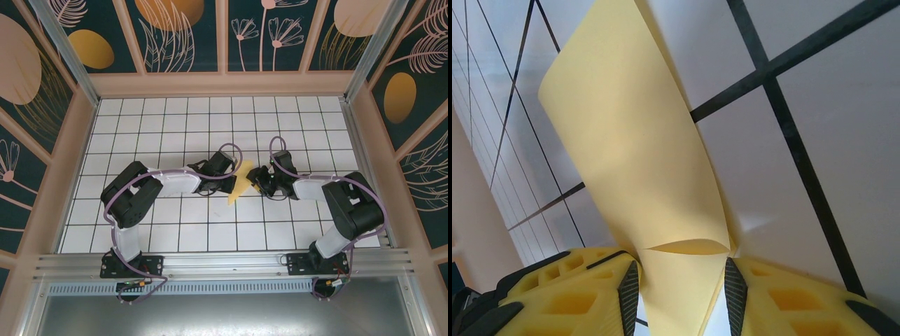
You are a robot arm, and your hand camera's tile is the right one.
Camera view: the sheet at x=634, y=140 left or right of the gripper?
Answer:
left
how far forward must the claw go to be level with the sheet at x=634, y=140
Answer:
0.042 m
